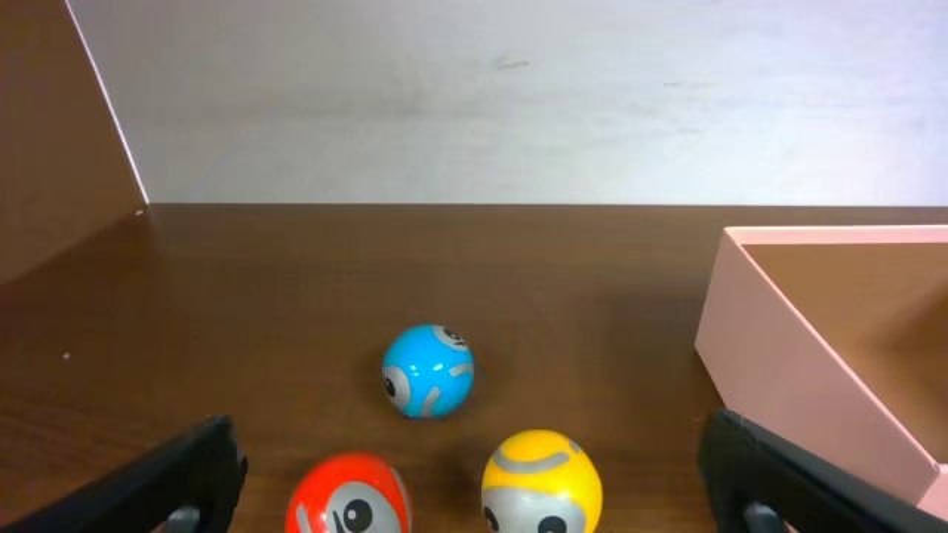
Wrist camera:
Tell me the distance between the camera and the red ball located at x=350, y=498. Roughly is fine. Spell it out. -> twenty-one centimetres
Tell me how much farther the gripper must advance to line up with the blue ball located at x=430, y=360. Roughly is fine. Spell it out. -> seventeen centimetres
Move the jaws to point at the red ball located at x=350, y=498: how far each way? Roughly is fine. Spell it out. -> left: five centimetres, down: eleven centimetres
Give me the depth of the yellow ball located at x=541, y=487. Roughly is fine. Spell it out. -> twenty-one centimetres
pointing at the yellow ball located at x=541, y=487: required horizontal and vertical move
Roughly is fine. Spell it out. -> right: three centimetres, down: eleven centimetres
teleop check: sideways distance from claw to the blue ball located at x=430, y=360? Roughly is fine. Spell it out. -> left: three centimetres
